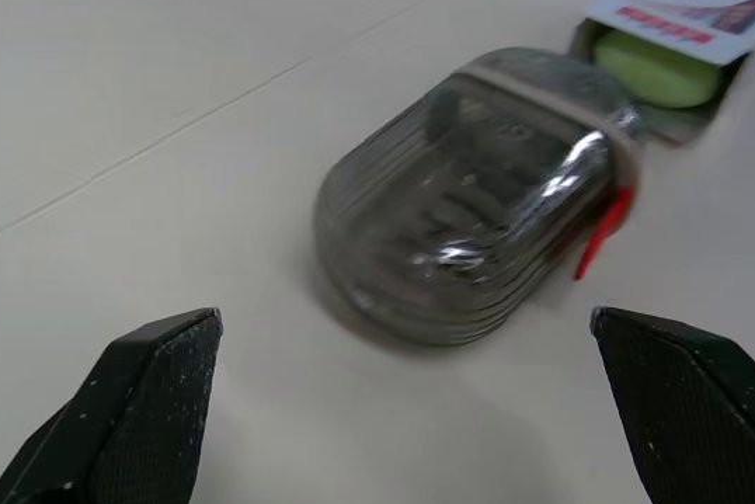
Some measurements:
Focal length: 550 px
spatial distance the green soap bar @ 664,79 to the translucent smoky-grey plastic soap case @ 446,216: 141 millimeters
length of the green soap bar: 49 millimeters
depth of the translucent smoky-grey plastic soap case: 140 millimeters
